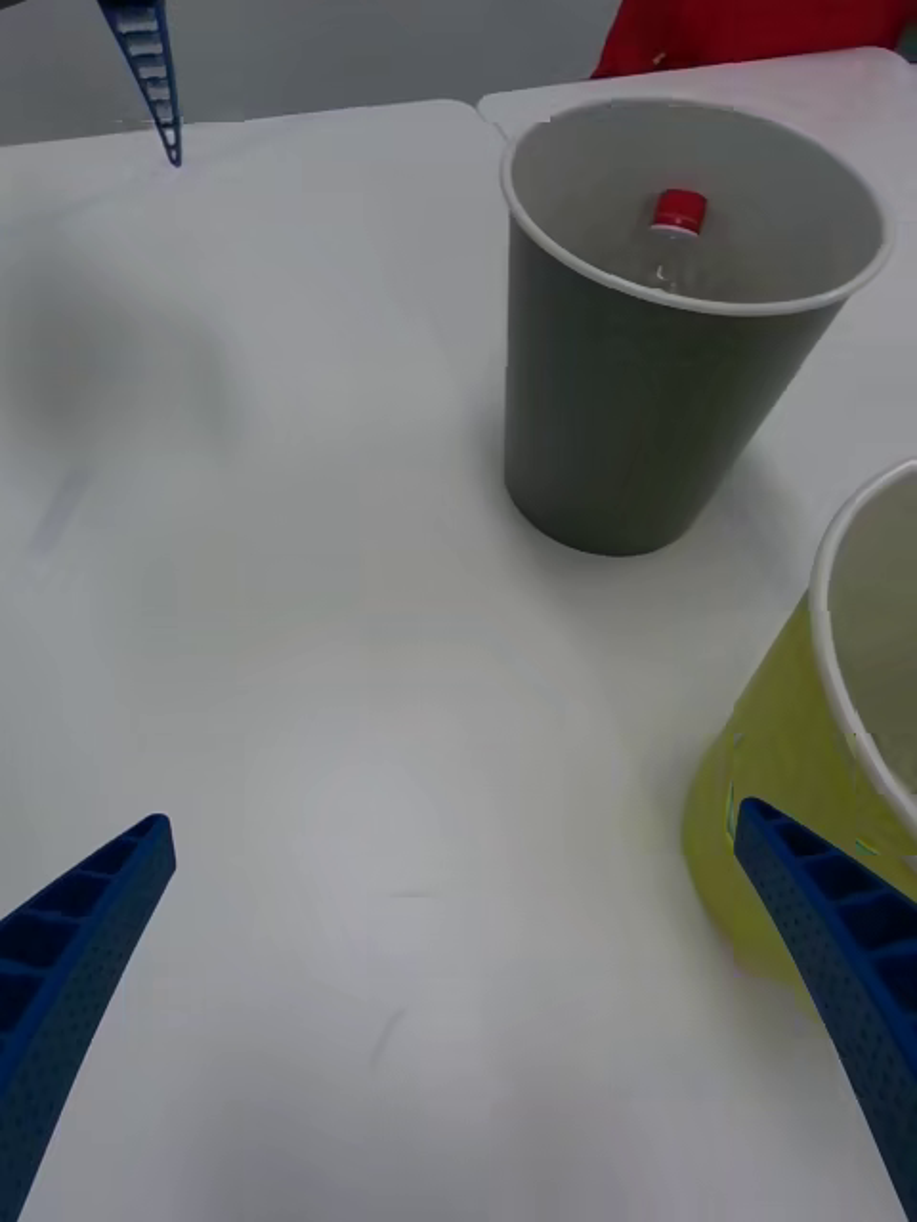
[request] length the gray bin seen at (650, 419) please
[reply] 25.4 cm.
[request] Tell me how wide the gray bin seen at (650, 419) is.
[reply] 17.6 cm.
